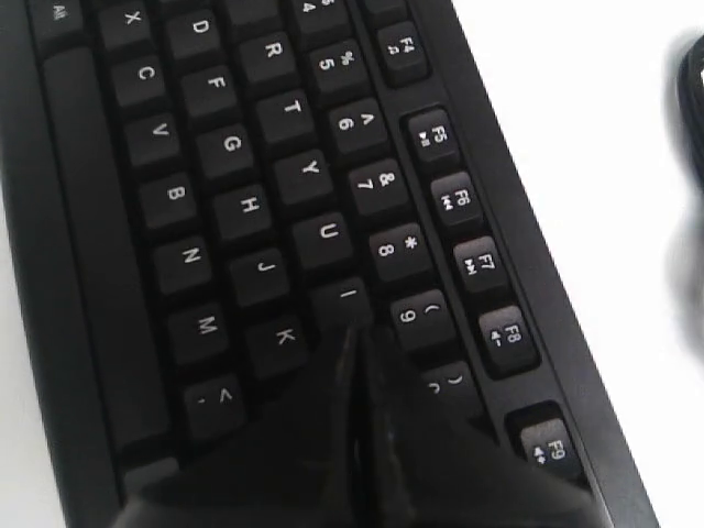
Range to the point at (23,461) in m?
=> 0.156 metres.
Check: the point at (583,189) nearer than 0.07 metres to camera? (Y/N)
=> N.
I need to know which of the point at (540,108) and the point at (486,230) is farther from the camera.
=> The point at (540,108).
